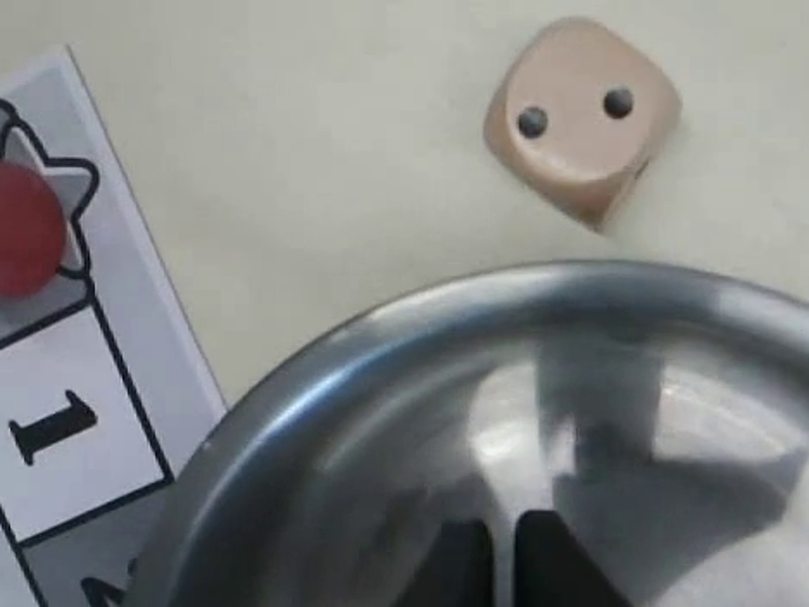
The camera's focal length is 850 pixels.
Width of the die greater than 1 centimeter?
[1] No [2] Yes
[2]
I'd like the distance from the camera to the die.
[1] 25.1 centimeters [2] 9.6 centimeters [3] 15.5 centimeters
[3]
